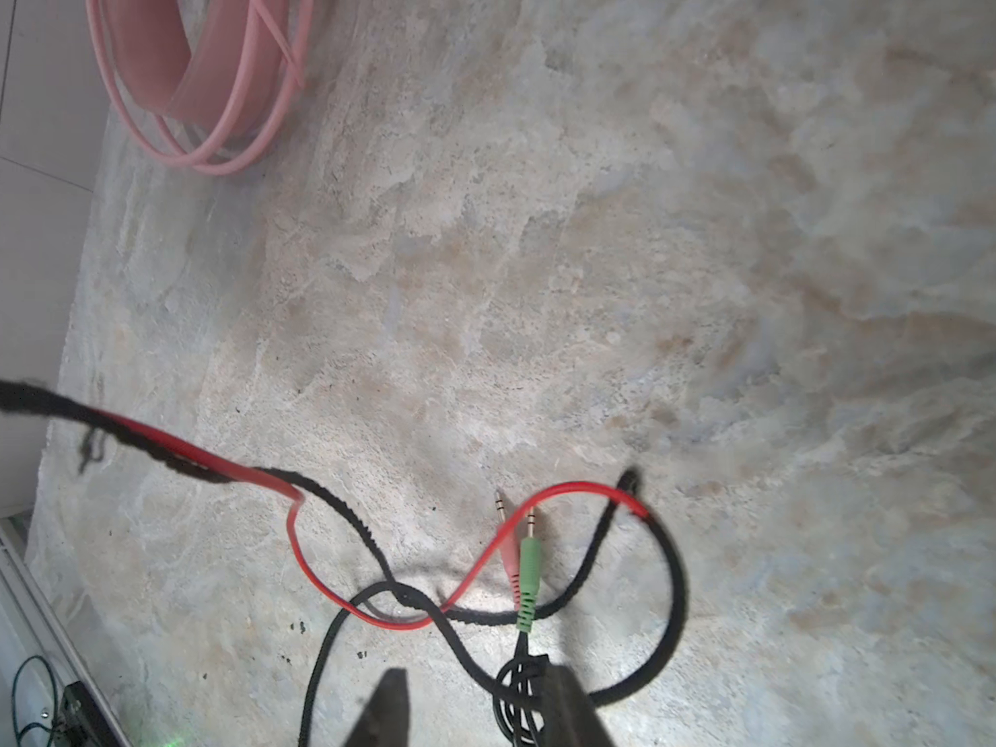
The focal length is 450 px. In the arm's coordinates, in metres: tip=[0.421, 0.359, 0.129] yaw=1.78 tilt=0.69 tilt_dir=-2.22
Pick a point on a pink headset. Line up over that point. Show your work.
Pink headset: pixel (212, 85)
Spot straight below the gripper: (592, 572)
Gap right in the image: about -0.171 m
Gap up in the image: about 0.219 m
Image right, in the arm's axes = (cos(yaw), sin(yaw)) = (cos(1.78), sin(1.78)) = (-0.208, 0.978)
Image up, in the arm's axes = (-sin(yaw), cos(yaw)) = (-0.978, -0.208)
Move = gap right * image right + gap up * image up = -0.171 * (-0.208, 0.978) + 0.219 * (-0.978, -0.208) = (-0.179, -0.213) m
Goal = tip + move = (0.421, 0.359) + (-0.179, -0.213) = (0.242, 0.146) m
Distance to move = sqrt((-0.179)^2 + (-0.213)^2) = 0.278 m
Lined up before moving (within 0.02 m)? 0.278 >= 0.02, so no
